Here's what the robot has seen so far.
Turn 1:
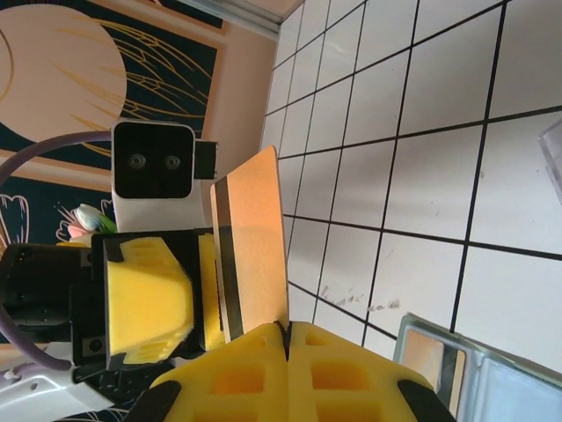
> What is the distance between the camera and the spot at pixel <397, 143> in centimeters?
37.1 cm
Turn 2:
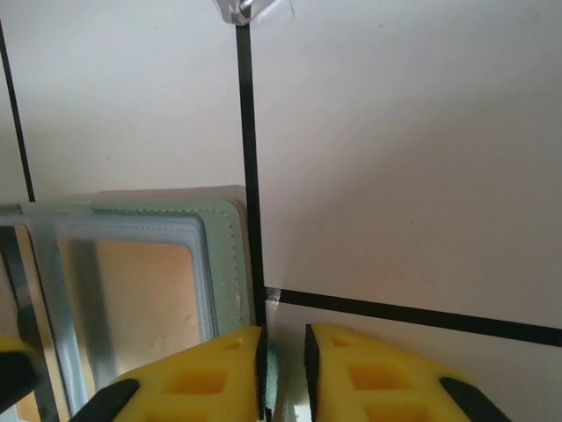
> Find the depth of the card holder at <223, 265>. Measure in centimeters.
9.7 cm
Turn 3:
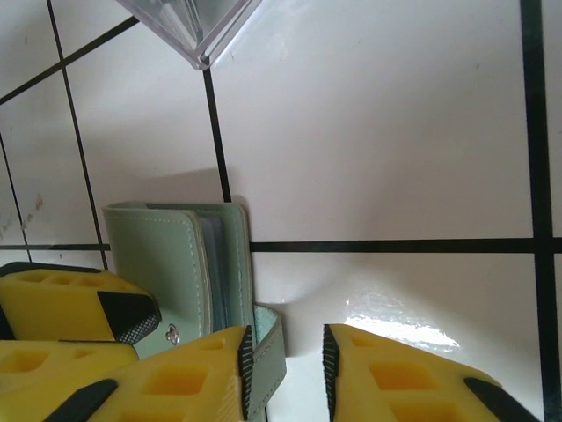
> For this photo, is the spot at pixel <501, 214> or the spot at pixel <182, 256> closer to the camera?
The spot at pixel <501, 214>
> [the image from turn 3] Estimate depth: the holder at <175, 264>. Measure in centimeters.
13.1 cm
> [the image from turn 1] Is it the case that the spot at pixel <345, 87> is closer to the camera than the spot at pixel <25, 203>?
Yes
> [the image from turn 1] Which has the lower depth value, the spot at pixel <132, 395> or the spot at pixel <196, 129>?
The spot at pixel <132, 395>
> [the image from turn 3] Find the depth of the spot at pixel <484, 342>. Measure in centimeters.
9.6 cm
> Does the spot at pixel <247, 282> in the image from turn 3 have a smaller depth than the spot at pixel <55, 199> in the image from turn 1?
Yes
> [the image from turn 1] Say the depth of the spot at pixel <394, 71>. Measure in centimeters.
39.1 cm
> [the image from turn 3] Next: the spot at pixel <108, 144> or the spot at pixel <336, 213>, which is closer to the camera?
The spot at pixel <336, 213>
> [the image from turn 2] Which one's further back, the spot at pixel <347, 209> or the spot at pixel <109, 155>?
The spot at pixel <109, 155>
